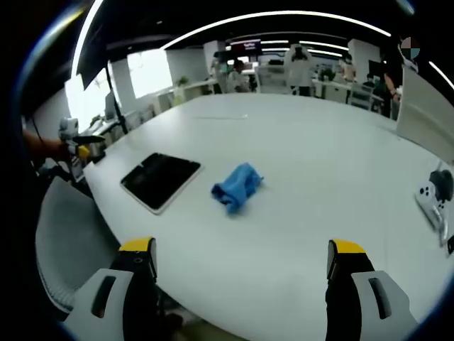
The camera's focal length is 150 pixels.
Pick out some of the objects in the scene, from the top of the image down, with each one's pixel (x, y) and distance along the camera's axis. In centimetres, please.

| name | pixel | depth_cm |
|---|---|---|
| black monitor | [252, 47] | 212.5 |
| green potted plant | [328, 72] | 214.4 |
| gray chair | [269, 79] | 168.2 |
| green potted plant | [183, 81] | 400.4 |
| blue cloth | [243, 182] | 26.2 |
| black tablet | [154, 182] | 32.6 |

